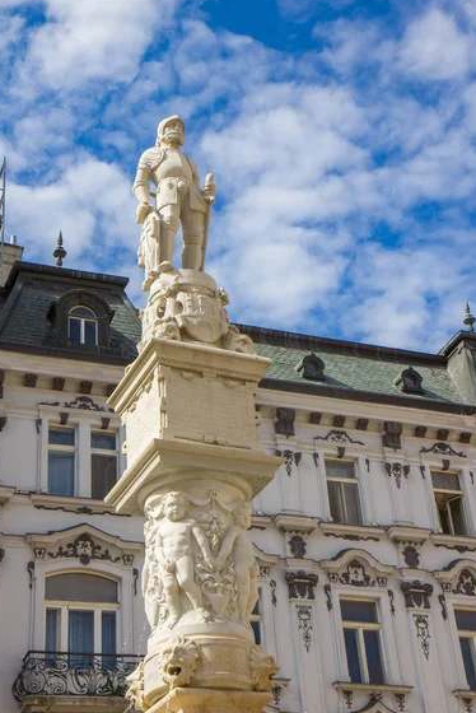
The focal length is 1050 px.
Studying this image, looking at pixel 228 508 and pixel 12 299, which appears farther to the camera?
pixel 12 299

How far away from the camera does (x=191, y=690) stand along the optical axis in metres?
7.83

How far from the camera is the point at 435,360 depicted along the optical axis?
2779 cm

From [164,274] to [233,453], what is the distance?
2111 mm

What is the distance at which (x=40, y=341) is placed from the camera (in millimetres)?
22367

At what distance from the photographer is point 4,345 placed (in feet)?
69.8

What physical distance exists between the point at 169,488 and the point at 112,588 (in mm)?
11641

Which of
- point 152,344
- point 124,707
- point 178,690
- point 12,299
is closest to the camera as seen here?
point 178,690

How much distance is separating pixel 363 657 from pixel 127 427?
1289 cm

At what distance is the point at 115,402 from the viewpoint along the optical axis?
10.5m

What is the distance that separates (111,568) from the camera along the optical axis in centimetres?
1994

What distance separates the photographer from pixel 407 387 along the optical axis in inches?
1010

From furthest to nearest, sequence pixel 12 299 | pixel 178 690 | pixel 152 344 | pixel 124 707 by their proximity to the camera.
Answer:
pixel 12 299 → pixel 124 707 → pixel 152 344 → pixel 178 690

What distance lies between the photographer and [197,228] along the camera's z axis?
10.9 m

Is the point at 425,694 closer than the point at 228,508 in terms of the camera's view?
No

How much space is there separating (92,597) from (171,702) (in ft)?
40.3

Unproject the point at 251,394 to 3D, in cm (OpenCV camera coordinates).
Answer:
(12, 35, 965)

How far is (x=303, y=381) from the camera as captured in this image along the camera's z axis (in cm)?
2461

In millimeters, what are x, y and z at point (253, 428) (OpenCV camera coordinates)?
(143, 645, 9395)

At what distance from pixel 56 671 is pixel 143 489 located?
1051cm

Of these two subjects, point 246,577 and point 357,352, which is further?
point 357,352

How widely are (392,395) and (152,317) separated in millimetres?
15247

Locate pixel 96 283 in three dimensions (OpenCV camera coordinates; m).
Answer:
(-3.37, -1.74, 24.86)
